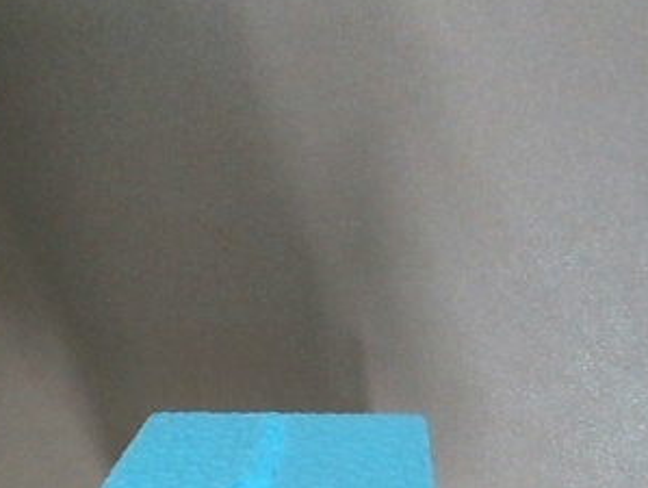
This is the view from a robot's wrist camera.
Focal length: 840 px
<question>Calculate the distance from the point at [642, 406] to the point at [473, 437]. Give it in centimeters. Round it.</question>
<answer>Approximately 4 cm</answer>
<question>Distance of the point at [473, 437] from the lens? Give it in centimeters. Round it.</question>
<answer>Approximately 21 cm</answer>
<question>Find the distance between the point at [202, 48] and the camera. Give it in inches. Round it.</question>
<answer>Approximately 8 in</answer>
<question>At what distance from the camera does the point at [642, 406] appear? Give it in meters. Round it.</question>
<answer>Approximately 0.21 m</answer>
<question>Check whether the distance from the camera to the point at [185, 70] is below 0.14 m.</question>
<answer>No</answer>
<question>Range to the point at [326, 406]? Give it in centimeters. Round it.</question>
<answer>Approximately 22 cm</answer>
